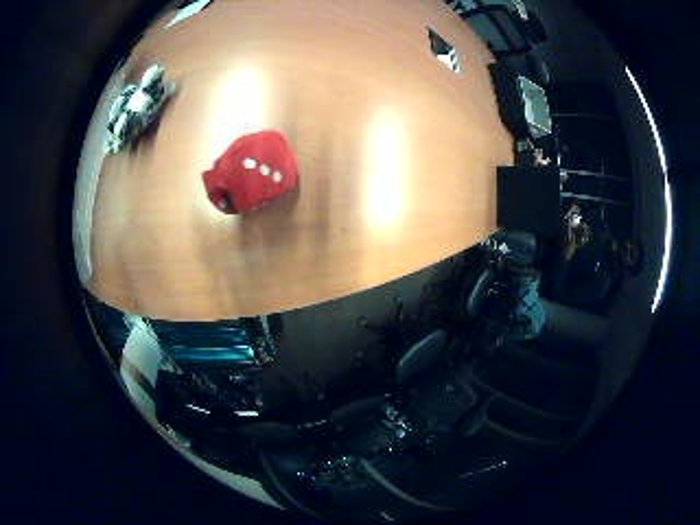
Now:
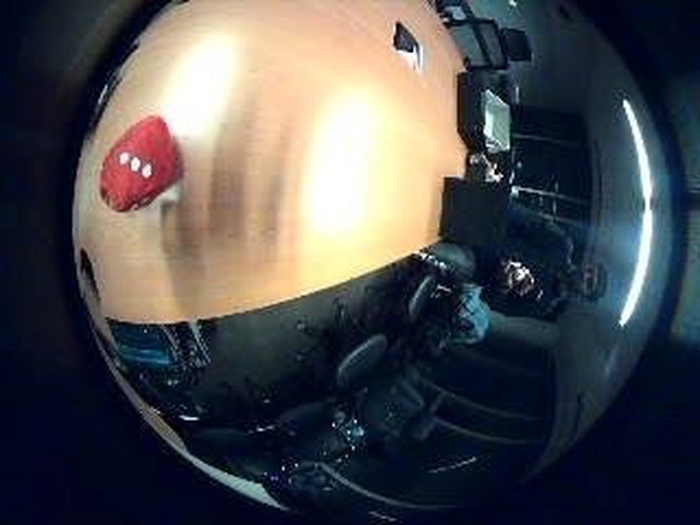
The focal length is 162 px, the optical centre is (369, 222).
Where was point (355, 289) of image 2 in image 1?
[413, 287]
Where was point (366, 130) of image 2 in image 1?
[429, 135]
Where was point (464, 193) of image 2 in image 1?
[516, 181]
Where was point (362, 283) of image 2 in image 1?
[421, 280]
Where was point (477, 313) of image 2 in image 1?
[535, 308]
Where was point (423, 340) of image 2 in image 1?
[479, 338]
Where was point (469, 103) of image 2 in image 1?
[507, 93]
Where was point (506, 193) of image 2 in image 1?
[556, 177]
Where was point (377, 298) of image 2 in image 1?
[434, 296]
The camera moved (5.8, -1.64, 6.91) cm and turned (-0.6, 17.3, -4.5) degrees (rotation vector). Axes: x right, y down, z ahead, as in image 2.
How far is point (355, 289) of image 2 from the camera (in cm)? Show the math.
Same point in image 1: (413, 287)
Lens distortion: small
With the camera's turn undone = (413, 287) rotated by (0.6, -17.3, 4.5) degrees = (358, 284)
Parallax in y = 284 − 289 = -5 px, too small to triangulate
Estimated depth ≈ 157.2 cm
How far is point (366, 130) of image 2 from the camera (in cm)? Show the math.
Same point in image 1: (429, 135)
Lens distortion: too large to triangulate
Estimated depth ≈ 30.9 cm
